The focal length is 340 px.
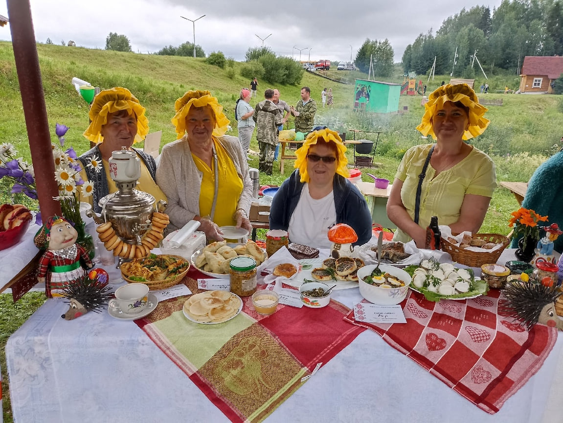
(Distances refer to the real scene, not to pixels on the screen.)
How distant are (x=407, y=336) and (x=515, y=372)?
458mm

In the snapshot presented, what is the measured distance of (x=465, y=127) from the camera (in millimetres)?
2727

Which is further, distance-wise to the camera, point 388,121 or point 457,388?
point 388,121

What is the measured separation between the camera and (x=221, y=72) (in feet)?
94.3

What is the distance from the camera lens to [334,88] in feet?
70.6

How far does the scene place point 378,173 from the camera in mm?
10141

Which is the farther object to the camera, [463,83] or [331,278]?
[463,83]

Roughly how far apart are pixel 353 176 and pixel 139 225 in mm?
3693

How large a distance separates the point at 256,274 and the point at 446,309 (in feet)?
3.20

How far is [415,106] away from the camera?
14.3 metres

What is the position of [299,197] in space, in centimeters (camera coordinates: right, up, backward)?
(14, 12, -277)

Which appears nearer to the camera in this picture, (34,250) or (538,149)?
(34,250)

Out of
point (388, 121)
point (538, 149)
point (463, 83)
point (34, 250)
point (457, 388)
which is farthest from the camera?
point (388, 121)

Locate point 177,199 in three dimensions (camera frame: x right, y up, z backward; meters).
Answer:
(-0.89, 0.10, -2.90)

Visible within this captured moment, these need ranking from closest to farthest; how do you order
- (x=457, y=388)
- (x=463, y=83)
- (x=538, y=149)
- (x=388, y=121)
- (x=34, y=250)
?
(x=457, y=388), (x=34, y=250), (x=463, y=83), (x=538, y=149), (x=388, y=121)

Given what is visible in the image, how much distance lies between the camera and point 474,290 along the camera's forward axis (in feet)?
5.64

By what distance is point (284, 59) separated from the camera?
28.4 meters

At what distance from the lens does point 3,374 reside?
255 cm

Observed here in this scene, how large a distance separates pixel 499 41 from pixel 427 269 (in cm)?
1505

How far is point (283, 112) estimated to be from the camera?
10.5 m

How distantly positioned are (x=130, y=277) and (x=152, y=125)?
14.9 meters

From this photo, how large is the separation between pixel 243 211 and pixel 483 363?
2125 mm

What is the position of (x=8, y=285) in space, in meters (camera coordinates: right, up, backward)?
(-1.29, -0.35, -1.60)
